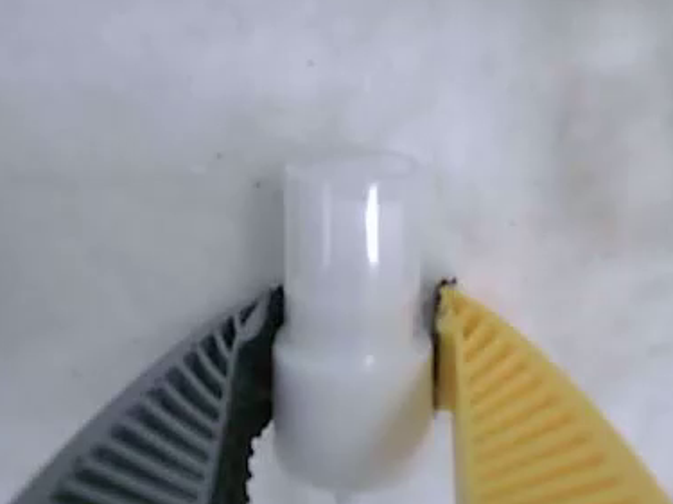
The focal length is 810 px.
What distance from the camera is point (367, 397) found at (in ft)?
0.41

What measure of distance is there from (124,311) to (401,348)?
4.8cm

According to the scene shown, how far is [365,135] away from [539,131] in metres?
0.03

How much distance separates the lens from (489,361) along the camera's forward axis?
0.353ft

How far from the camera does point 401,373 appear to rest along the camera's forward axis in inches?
4.91

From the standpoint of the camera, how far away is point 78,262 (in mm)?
137

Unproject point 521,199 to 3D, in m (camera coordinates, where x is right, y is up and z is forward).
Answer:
(0.030, 0.008, 0.128)

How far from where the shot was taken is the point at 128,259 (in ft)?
0.45

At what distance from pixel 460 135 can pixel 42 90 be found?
66mm

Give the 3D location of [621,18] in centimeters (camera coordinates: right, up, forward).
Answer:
(4.2, 3.4, 11.6)

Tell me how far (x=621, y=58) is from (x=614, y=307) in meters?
0.04

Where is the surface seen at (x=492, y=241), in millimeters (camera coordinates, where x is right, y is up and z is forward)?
(25, 2, 130)

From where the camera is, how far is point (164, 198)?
13.2 cm

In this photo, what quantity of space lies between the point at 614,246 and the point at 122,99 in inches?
3.24

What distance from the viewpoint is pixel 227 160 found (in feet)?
0.42

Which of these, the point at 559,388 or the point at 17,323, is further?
the point at 17,323

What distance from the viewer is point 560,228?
131 millimetres

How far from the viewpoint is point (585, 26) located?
0.12 meters

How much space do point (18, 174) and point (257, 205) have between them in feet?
0.12
